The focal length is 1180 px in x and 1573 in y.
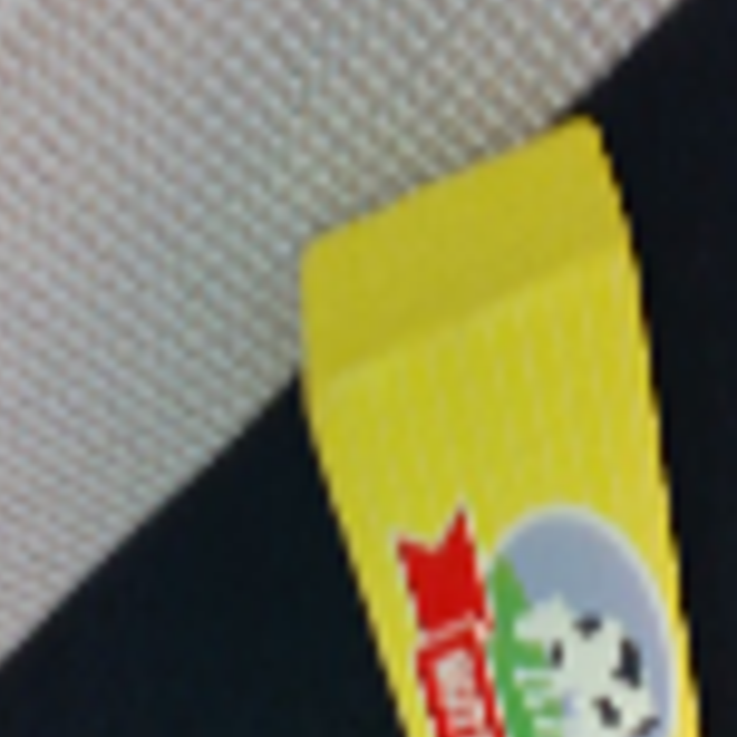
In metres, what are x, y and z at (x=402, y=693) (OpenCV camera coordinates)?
(0.004, 0.029, 0.137)

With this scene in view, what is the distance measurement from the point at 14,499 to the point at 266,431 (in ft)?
0.100

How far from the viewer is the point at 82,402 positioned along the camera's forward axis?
0.442ft

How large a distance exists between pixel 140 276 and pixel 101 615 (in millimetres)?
39

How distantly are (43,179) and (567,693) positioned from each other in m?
0.074

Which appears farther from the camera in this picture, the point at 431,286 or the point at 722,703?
the point at 722,703

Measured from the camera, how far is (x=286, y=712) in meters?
0.160

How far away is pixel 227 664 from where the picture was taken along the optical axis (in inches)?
6.13

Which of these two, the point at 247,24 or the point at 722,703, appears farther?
the point at 722,703

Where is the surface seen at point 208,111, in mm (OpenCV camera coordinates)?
(-16, -20, 122)

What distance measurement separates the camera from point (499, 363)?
12.0cm

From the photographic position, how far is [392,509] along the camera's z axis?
0.126 meters

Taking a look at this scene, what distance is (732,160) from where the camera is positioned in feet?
0.437

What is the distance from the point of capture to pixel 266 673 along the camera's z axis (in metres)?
0.157

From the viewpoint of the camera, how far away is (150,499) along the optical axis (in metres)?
0.142

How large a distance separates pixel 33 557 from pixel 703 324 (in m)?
0.083

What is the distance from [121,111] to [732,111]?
2.56 inches

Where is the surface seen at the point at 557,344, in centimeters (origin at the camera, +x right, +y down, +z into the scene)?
(1.9, -0.2, 12.0)

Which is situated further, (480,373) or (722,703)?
(722,703)

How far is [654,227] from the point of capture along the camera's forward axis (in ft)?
0.447

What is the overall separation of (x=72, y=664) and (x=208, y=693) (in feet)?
0.059
